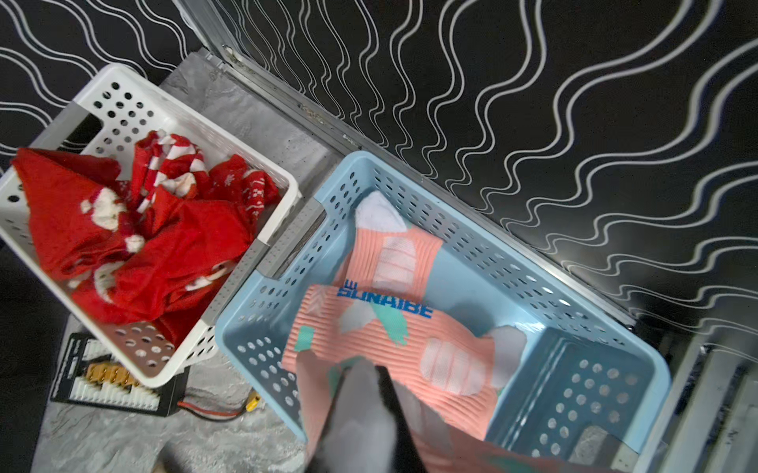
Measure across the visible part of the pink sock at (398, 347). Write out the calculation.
Real size ≈ 19.7 cm
Opposite edges: (298, 311), (502, 385)
Size in the image = √((502 - 298)² + (385 - 311)²) = 217 px
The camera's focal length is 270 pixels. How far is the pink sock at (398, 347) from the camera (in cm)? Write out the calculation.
Distance = focal length × real size / size in the image = 270 × 19.7 / 217 = 24.5 cm
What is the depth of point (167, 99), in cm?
29.9
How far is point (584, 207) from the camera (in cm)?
21.4
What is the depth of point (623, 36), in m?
0.12
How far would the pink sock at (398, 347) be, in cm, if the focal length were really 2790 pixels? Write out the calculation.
Distance = focal length × real size / size in the image = 2790 × 19.7 / 217 = 253.3 cm
